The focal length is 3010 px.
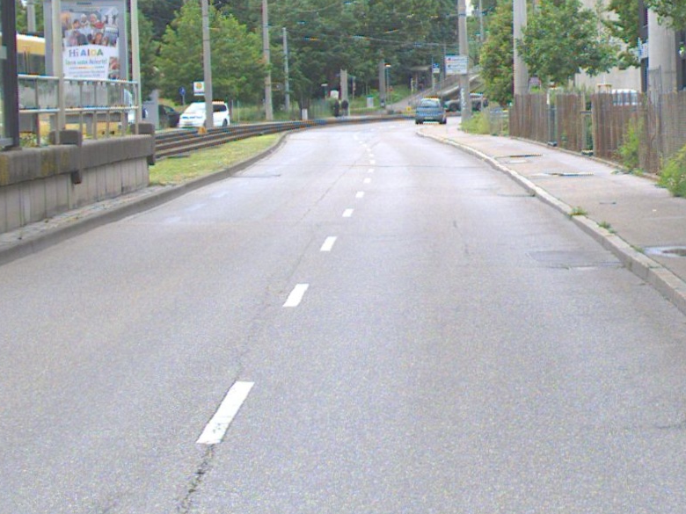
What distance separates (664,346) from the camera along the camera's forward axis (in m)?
20.2

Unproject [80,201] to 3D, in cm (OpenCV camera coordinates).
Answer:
(-335, -70, 3862)

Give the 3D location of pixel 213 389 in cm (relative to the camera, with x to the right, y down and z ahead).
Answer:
(-73, 74, 1705)

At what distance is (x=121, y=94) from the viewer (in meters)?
44.9

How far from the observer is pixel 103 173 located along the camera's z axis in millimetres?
40631

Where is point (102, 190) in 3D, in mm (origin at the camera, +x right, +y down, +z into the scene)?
(-3253, -899, 40906)

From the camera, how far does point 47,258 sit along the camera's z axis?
3081cm

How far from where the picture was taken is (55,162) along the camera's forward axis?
35.4 meters

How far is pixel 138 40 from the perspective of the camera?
2049 inches

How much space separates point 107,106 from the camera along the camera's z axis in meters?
43.1

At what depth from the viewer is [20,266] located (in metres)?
29.0

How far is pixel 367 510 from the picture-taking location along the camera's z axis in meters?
12.2
